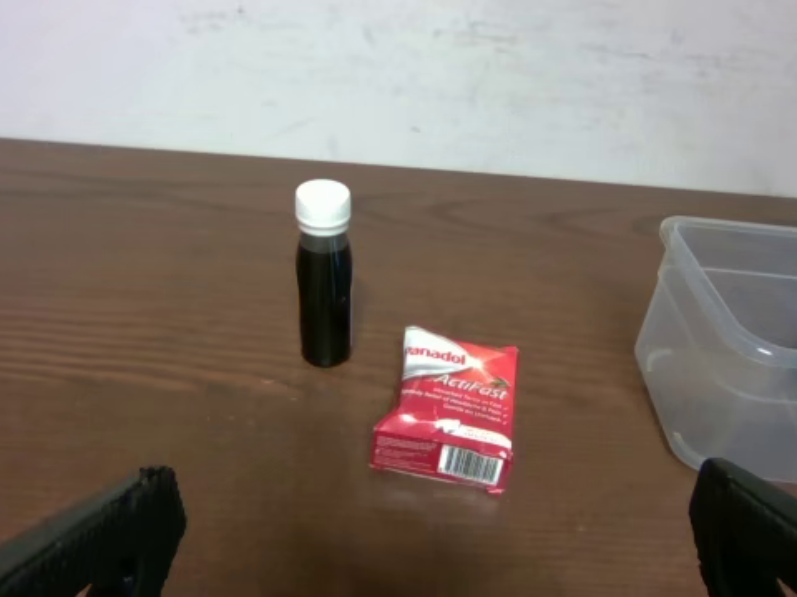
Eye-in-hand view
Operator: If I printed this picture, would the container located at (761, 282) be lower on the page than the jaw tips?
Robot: no
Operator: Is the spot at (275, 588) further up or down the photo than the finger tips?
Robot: down
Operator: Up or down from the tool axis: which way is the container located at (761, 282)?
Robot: down
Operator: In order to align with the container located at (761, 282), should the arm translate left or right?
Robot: right
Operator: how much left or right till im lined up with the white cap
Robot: left: 5.3 cm
